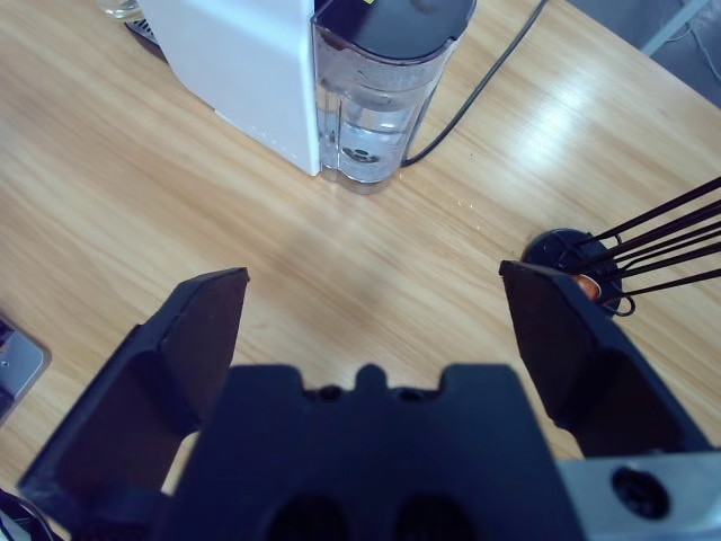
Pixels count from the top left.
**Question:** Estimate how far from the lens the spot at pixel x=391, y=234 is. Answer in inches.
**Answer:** 13.5

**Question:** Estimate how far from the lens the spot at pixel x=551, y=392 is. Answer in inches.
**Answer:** 3.5

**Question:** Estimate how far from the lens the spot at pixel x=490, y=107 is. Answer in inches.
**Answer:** 15.3

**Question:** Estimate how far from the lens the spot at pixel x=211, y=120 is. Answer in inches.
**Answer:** 13.6

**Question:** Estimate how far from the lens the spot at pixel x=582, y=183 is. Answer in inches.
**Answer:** 15.1

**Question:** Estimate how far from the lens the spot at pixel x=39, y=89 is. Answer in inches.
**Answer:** 13.0

